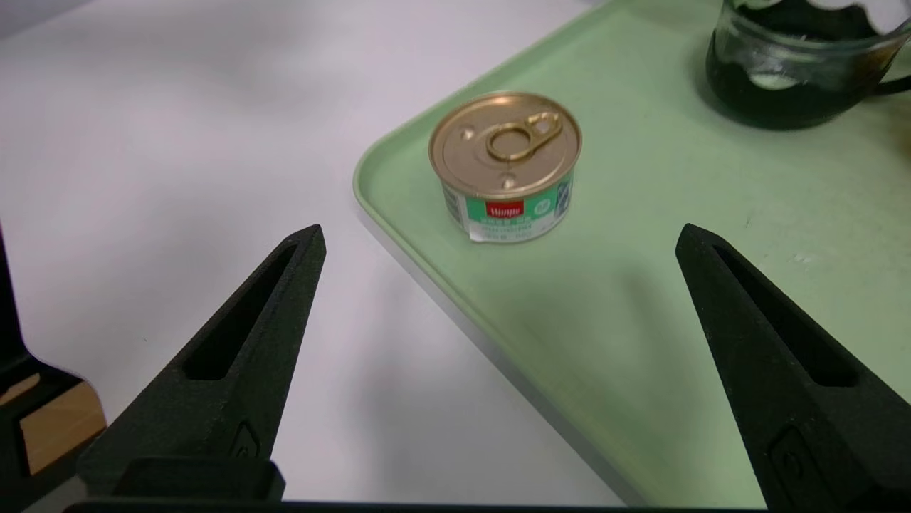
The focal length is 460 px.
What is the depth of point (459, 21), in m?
0.333
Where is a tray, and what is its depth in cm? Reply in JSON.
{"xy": [574, 296], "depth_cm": 19.2}
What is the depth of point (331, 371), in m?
0.192
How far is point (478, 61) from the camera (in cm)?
30.1
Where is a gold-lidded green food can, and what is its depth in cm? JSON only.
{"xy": [507, 140], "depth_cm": 20.4}
